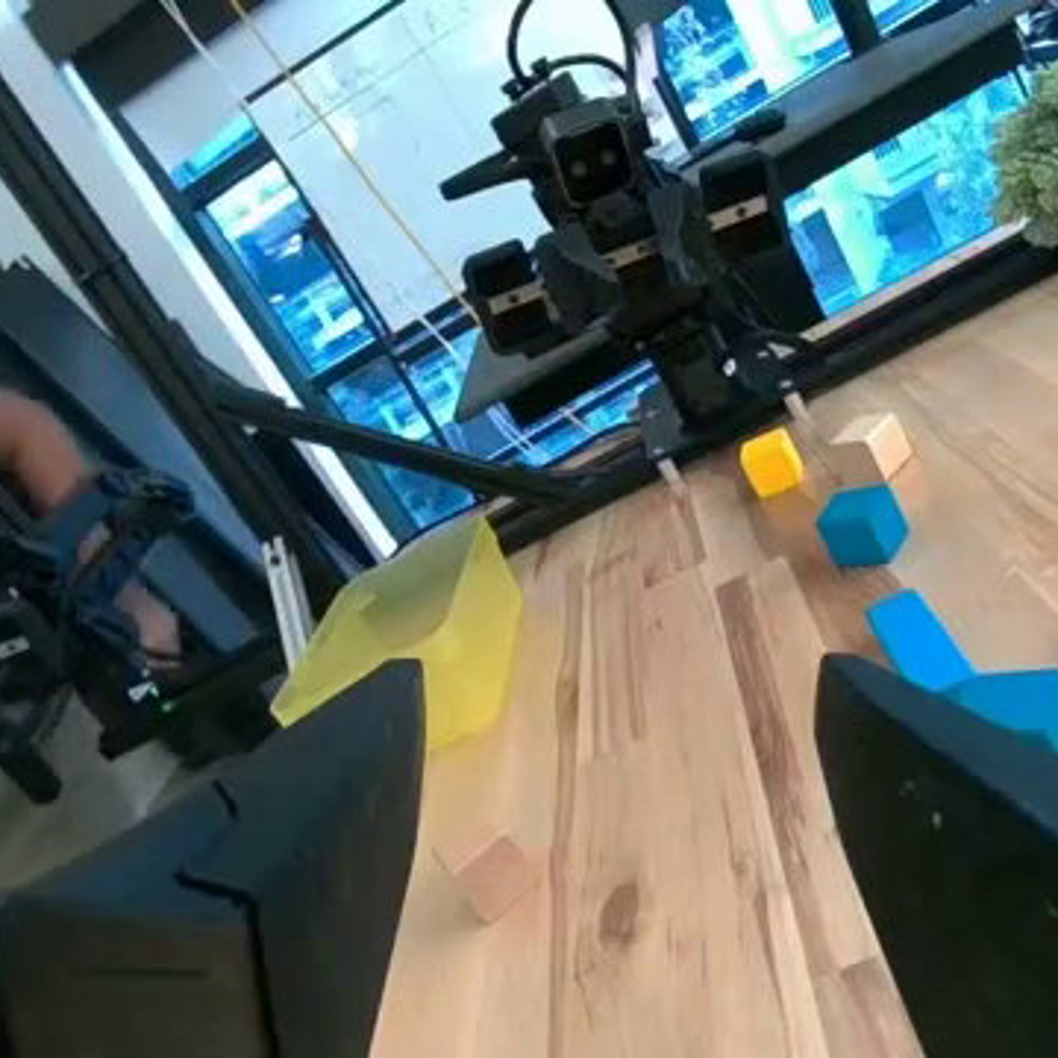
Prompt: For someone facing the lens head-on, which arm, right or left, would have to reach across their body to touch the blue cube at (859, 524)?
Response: Right.

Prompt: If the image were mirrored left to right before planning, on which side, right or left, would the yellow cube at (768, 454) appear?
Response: Left.

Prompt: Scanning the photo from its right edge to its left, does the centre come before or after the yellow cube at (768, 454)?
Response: After.

